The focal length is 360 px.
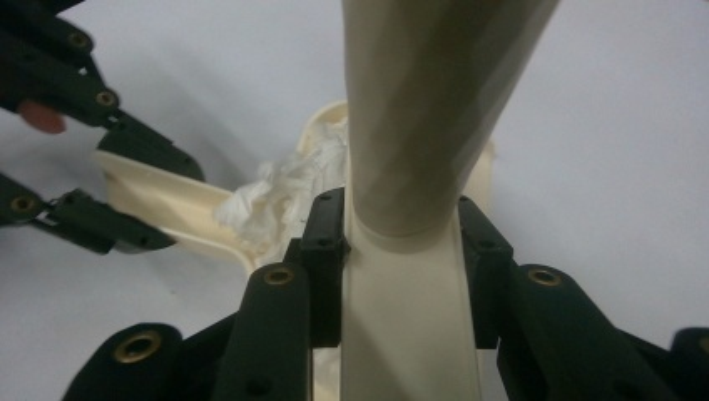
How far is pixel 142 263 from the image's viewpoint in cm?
19.3

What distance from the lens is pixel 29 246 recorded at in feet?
0.661

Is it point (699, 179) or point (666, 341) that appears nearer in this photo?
point (666, 341)

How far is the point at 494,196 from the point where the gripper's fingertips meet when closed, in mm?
110

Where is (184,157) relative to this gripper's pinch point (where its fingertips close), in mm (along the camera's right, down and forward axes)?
(-83, -27, 46)

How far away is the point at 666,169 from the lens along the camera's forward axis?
200 millimetres

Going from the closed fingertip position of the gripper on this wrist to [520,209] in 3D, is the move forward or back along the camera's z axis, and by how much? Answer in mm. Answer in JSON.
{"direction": "forward", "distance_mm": 81}

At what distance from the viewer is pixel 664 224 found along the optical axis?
0.185 metres

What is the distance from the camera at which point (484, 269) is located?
7.8 centimetres

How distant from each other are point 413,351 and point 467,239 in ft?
0.094

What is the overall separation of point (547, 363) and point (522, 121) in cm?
19.7

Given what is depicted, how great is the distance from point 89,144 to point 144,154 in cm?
11.9

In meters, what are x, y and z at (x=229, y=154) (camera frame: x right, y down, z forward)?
(-0.076, -0.029, 0.222)

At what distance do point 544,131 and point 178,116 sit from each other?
0.763ft

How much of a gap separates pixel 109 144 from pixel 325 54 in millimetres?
160

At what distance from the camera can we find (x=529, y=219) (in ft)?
0.624

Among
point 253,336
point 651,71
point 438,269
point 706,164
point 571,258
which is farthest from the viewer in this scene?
point 651,71

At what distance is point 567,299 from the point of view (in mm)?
65

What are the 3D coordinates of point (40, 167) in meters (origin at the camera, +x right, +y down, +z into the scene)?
(-0.197, -0.021, 0.227)

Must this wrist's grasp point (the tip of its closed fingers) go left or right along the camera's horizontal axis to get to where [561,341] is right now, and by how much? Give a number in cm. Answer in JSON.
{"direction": "right", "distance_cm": 2.3}

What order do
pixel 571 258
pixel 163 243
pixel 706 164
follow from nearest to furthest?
pixel 163 243
pixel 571 258
pixel 706 164

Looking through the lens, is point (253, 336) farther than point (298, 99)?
No

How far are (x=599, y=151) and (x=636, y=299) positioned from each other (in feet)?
0.280

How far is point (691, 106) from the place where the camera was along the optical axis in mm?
219

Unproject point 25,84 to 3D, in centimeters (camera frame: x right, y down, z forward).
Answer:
(-11.5, -4.1, 12.7)

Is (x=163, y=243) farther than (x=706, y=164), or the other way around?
(x=706, y=164)

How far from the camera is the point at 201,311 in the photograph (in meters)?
0.179
